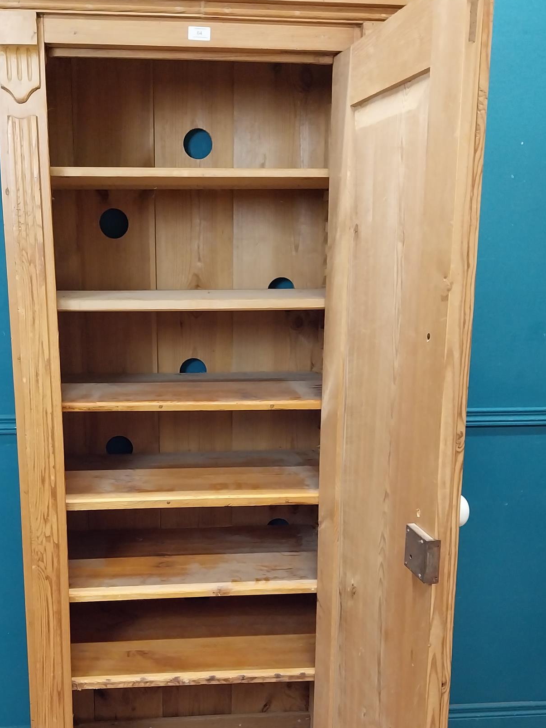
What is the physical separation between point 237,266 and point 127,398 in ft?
1.88

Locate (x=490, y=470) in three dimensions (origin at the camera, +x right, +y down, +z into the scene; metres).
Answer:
(0.65, 0.32, 2.42)

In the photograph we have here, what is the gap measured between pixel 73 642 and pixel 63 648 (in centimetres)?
24

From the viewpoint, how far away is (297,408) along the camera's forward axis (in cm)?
182

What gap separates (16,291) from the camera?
1643 millimetres

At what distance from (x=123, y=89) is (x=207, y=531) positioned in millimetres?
1205

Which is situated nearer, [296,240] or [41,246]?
[41,246]

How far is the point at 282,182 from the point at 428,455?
85 centimetres

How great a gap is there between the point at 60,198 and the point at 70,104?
9.2 inches

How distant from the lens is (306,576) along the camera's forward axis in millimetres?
1919

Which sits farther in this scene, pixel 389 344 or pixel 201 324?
pixel 201 324

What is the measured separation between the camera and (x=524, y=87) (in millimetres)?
2315

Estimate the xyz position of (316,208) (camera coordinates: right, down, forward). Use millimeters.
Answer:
(113, -414, 2214)

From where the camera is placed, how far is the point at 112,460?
6.96 ft

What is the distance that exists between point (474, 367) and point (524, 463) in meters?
0.34

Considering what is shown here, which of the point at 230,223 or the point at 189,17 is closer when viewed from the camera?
the point at 189,17

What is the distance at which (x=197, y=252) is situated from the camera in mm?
2180

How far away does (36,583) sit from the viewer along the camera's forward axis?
1725 mm

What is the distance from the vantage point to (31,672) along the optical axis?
1.76m

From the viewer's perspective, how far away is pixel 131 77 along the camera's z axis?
2.10m

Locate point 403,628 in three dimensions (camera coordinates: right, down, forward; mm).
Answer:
(235, 477, 1415)
